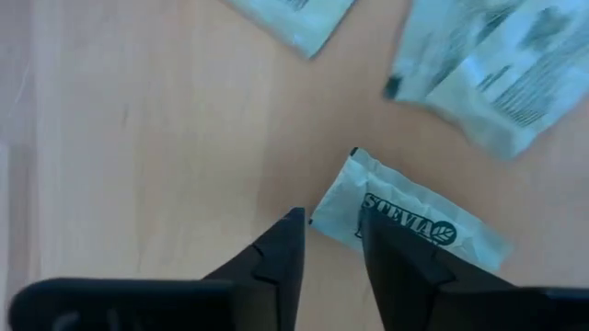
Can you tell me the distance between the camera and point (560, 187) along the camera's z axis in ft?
0.32

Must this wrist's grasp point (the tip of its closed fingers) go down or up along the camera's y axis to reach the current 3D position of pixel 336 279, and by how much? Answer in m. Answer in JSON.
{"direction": "down", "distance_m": 0.022}

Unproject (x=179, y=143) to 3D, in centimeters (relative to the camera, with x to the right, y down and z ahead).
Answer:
(-4.3, -0.9, 10.8)

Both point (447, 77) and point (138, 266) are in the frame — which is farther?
point (138, 266)

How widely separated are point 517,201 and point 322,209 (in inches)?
2.60

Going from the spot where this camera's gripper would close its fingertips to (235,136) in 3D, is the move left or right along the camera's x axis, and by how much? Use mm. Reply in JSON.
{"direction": "left", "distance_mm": 32}

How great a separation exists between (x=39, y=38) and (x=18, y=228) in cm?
7.6

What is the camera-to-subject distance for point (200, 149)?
10.8 cm

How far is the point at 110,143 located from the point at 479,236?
0.447ft

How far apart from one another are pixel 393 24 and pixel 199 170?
0.08 metres

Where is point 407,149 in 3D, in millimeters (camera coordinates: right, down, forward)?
(37, -6, 101)

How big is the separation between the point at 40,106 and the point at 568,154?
0.19 m

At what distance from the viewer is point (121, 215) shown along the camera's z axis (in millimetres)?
115

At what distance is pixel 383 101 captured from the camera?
9.9cm

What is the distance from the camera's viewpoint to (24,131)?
0.372 ft

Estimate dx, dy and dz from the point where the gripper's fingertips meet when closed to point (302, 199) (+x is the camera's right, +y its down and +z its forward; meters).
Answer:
(-0.008, -0.008, -0.003)

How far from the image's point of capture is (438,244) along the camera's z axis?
101mm

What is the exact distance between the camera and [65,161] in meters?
0.11

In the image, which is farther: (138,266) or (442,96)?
(138,266)

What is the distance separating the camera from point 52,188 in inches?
4.57

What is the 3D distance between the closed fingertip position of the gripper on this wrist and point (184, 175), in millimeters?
54

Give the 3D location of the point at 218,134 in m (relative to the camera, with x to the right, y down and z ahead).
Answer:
(-0.028, -0.012, 0.106)

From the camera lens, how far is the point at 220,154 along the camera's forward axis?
107 millimetres

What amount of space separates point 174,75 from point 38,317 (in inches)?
3.42
